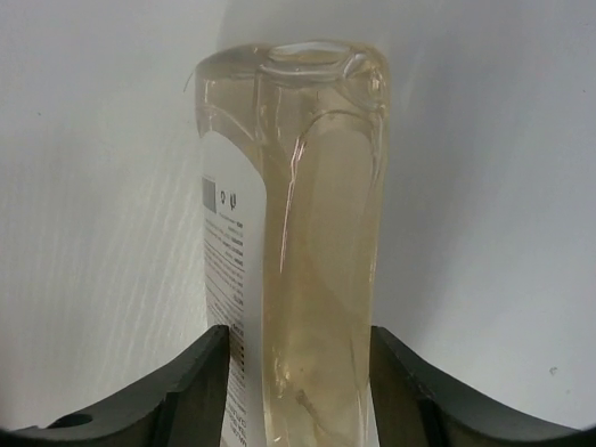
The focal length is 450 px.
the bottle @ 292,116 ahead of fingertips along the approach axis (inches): 1.6
